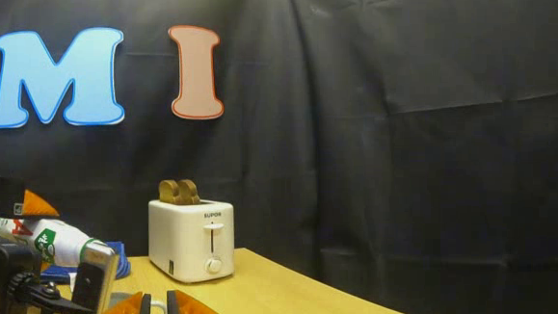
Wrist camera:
Of the spot at pixel (280, 301) and the spot at pixel (283, 258), the one with the larger depth is the spot at pixel (283, 258).
From the viewpoint of this photo, the spot at pixel (330, 258) is 72.7 cm away.
The distance from the camera to the spot at pixel (393, 94) comes out to 68.6 cm.
From the viewpoint of this photo, the spot at pixel (228, 228) is 55.4 cm away.
The spot at pixel (228, 228) lies at a distance from the spot at pixel (393, 94) of about 50.1 cm.
Comparing the spot at pixel (184, 210) and the spot at pixel (112, 237), the smaller distance from the camera belongs to the spot at pixel (184, 210).
The Euclidean distance from the spot at pixel (184, 210) to the spot at pixel (112, 237) measures 30.0 cm.
